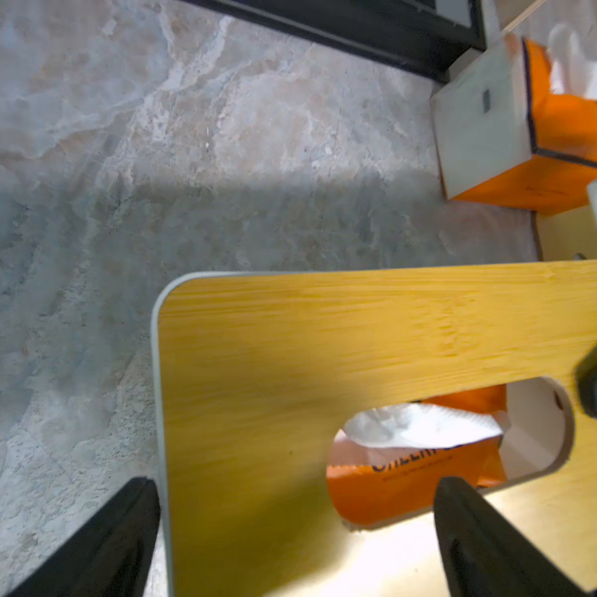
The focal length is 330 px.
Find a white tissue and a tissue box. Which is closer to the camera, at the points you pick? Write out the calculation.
White tissue: pixel (416, 424), depth: about 12.8 cm
Tissue box: pixel (526, 144), depth: about 22.0 cm
Comparison: 12.8 < 22.0
Closer to the camera: white tissue
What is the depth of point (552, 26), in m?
0.38
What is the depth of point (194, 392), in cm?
9.7
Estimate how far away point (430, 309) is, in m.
0.13
